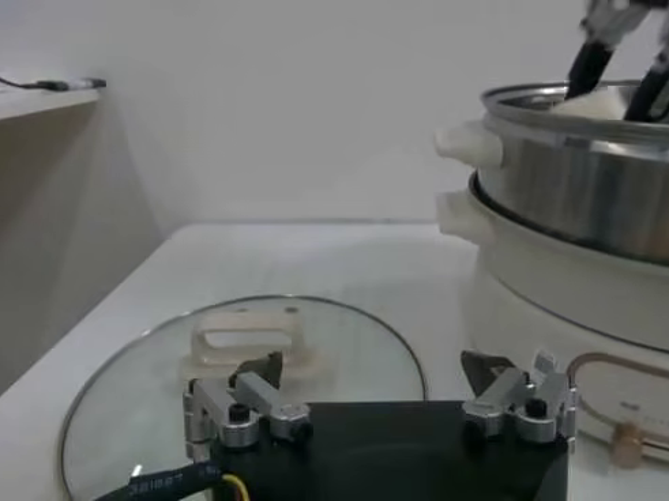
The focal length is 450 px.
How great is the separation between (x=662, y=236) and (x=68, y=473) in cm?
39.5

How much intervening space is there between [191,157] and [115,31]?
191mm

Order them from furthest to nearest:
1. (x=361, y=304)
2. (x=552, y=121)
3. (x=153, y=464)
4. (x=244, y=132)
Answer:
(x=244, y=132)
(x=361, y=304)
(x=153, y=464)
(x=552, y=121)

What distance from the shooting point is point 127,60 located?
2.091 feet

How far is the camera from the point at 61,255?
775 millimetres

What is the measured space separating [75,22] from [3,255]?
0.417 m

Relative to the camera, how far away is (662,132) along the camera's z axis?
0.213m

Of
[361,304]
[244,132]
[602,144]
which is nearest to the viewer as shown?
[602,144]

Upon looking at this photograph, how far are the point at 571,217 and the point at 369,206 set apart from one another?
1.458ft

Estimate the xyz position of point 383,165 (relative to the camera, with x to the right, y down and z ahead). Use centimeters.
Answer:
(7.4, -12.6, 66.6)

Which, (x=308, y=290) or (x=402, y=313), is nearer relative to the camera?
(x=402, y=313)

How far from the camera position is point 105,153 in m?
0.695

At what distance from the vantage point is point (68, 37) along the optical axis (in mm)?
632

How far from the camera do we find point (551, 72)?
1.920ft

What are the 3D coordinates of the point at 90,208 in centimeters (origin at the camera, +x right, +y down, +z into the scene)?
(-39.4, -6.7, 73.4)

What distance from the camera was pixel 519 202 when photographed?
0.979 feet

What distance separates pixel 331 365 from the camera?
0.398m

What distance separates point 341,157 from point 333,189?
5.2 cm

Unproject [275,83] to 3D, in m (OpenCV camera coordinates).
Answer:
(-0.082, -0.233, 0.631)

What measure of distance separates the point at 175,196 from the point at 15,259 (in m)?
0.320

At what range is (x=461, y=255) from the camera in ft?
1.934

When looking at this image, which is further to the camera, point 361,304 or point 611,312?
point 361,304

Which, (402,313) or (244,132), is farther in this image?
(244,132)
